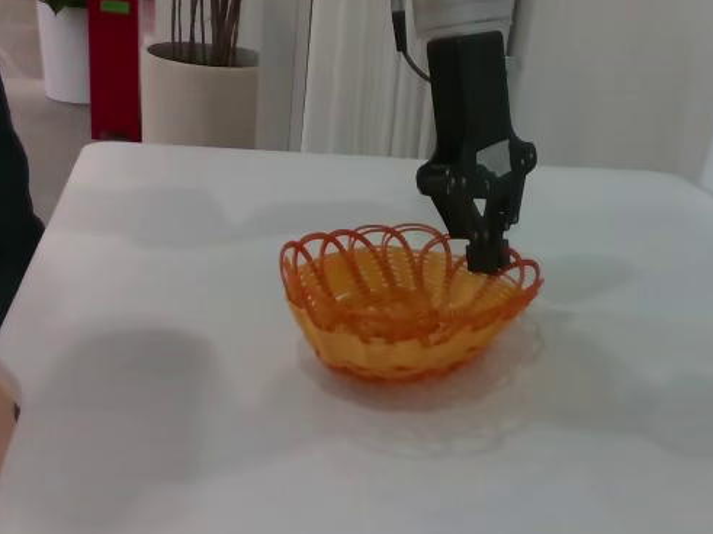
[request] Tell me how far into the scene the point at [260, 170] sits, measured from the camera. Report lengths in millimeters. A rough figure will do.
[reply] 793
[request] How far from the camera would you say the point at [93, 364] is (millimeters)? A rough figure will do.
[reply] 459
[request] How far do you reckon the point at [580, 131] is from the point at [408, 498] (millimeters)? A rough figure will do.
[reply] 1434
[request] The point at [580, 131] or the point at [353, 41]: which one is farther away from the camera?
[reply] point at [353, 41]
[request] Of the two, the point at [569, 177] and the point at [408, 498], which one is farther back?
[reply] point at [569, 177]
